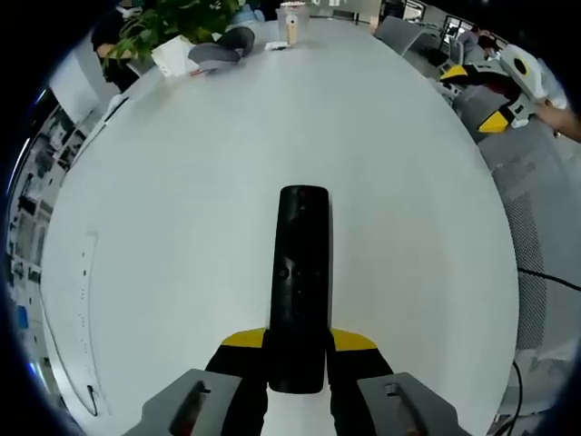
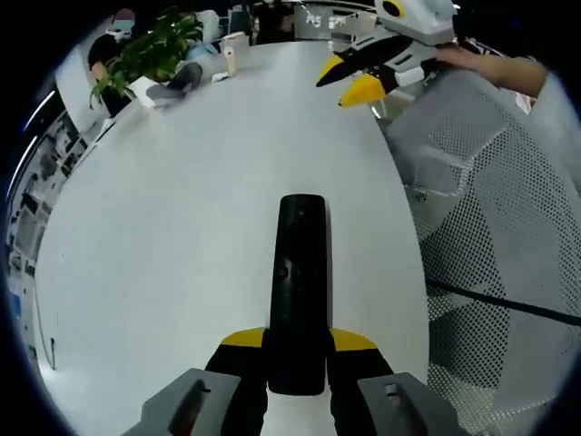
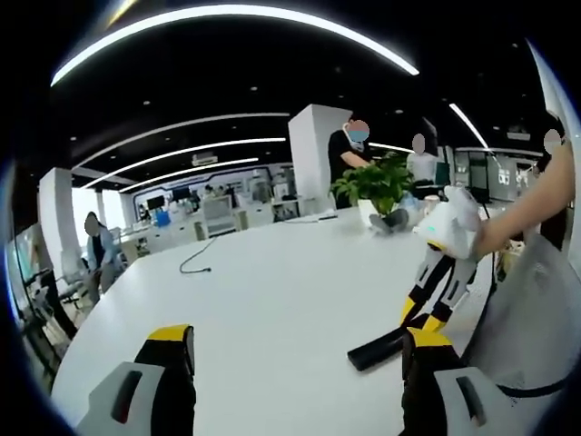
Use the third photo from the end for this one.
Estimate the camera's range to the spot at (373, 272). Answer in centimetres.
It's 13.6 cm away.
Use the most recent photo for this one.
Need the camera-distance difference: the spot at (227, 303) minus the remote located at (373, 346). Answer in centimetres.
17.8 cm more distance.
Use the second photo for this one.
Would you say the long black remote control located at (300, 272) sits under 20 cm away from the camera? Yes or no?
yes
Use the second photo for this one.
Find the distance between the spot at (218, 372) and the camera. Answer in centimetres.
Somewhere near 6.1 cm.
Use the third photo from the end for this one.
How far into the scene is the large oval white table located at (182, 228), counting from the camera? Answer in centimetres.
15.3 cm.
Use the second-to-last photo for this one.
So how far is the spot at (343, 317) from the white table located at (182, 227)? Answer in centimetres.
That's roughly 16.6 cm.
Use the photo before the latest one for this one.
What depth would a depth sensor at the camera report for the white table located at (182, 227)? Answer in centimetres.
16.4 cm from the camera.
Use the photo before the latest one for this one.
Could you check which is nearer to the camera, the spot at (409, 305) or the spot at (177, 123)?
The spot at (409, 305), I think.
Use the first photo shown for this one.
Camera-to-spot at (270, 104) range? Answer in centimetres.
About 20.4 cm.
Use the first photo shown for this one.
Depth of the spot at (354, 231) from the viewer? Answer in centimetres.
14.7 cm from the camera.
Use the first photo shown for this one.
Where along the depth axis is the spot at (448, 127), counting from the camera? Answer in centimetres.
19.6 cm, roughly.
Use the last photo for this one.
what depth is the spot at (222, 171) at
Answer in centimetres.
Estimated at 497.2 cm.
